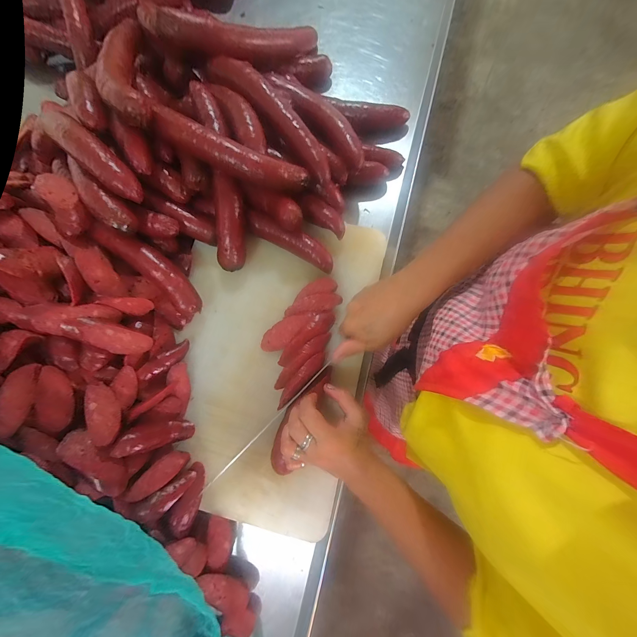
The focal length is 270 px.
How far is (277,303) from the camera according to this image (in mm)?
394

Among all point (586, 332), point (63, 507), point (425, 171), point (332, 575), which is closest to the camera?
point (586, 332)

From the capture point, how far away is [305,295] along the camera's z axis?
37.7 centimetres

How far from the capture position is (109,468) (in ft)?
1.037

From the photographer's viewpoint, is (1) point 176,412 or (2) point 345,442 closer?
(2) point 345,442

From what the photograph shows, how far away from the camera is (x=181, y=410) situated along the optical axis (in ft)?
1.227

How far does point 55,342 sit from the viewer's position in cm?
31.2

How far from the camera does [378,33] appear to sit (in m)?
0.524

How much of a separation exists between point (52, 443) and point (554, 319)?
19.71 inches

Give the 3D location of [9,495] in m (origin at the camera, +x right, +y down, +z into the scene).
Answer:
(-0.265, 0.151, 0.230)

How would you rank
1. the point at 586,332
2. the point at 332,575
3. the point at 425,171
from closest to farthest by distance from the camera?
the point at 586,332
the point at 332,575
the point at 425,171

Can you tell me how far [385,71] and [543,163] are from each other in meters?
0.425

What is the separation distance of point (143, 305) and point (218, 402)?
0.528 feet

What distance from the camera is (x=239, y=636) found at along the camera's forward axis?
1.087 feet

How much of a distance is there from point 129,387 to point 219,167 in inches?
11.95

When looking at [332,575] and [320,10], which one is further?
[332,575]

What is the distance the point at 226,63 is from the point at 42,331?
0.426m

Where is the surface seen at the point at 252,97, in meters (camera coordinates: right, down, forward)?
(-0.093, -0.310, 0.376)

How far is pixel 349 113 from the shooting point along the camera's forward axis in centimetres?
45.5

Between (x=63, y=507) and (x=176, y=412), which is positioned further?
(x=176, y=412)

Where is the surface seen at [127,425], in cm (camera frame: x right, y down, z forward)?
(-23.4, 13.1, 32.9)

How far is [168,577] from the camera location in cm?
28.9

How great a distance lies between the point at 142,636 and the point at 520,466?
427 millimetres
